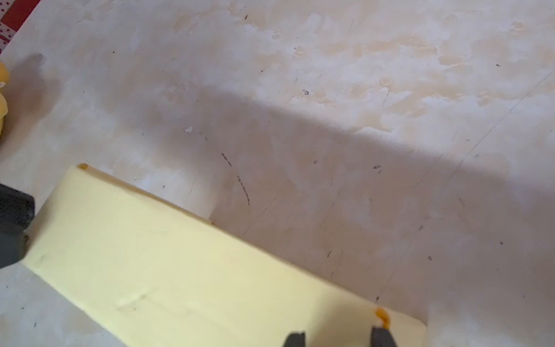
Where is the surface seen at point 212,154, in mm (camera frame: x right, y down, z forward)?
(-46, -14, 283)

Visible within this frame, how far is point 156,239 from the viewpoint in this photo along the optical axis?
0.457ft

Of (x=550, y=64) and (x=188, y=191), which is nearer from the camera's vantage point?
(x=550, y=64)

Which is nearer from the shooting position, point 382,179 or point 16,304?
point 382,179

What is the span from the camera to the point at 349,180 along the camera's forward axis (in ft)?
0.742

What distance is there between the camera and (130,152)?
0.322m

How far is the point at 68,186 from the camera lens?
6.71 inches

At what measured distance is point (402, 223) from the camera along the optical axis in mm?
203

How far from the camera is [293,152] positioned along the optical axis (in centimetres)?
25.1

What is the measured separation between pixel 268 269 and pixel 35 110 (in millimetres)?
382

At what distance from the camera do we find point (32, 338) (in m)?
0.300

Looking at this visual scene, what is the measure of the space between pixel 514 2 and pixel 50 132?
405mm

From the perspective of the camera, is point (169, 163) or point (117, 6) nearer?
point (169, 163)

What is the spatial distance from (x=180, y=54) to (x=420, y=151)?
0.756 feet

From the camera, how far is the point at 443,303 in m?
0.181

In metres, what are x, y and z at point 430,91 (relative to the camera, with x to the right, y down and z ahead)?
(0.099, -0.049, 0.220)

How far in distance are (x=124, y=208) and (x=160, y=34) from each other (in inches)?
10.00
